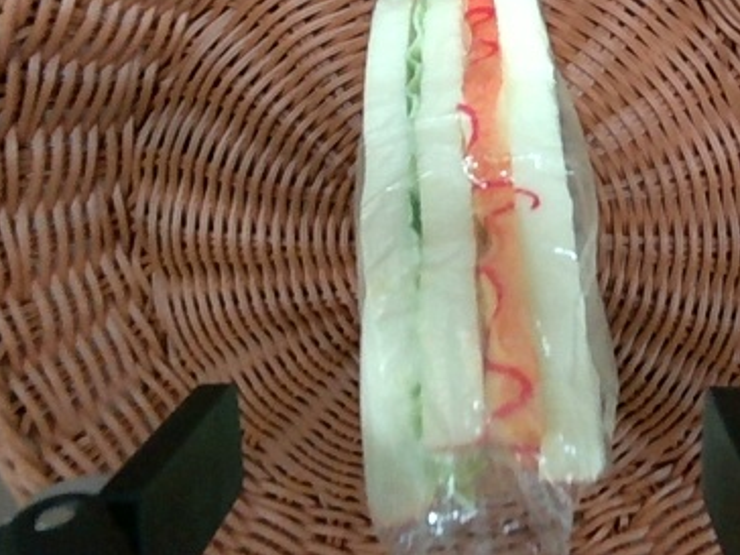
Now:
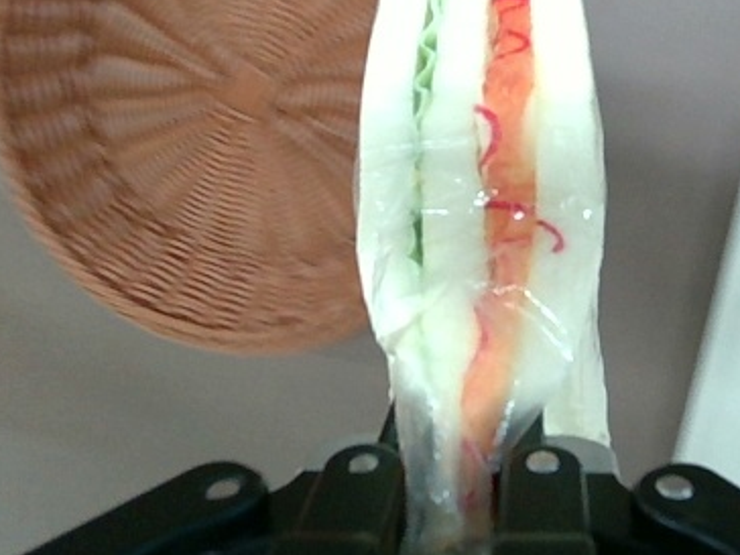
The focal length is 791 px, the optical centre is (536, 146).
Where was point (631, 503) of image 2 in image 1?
on the gripper
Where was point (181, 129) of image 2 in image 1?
[294, 267]
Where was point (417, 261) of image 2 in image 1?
moved
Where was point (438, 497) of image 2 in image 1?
moved
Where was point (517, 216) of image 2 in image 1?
moved
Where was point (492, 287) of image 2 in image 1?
moved
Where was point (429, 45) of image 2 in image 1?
moved
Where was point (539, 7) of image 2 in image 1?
moved
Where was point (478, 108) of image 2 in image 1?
moved
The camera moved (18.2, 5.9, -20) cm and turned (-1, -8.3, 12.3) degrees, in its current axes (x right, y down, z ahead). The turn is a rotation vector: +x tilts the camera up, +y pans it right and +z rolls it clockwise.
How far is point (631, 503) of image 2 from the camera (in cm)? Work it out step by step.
In image 1: it moves with the camera, so can't triangulate
Depth by eye ≈ 11.2 cm
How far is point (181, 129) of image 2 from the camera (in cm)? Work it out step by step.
In image 1: (294, 267)
Lens distortion: small
Without the rotation = (294, 267) rotated by (1, 8.3, -12.3) degrees = (443, 285)
Parallax in x = 443 - 181 = 262 px
Pixels from centre = 443 - 536 = -93 px
Depth = (focal length * move right - pixels from centre * move ahead) / parallax = (791 * 18.2 - (-93) * (-20)) / 262 = (14396.2 - 1860) / 262 = 12536.2 / 262 = 47.8 cm
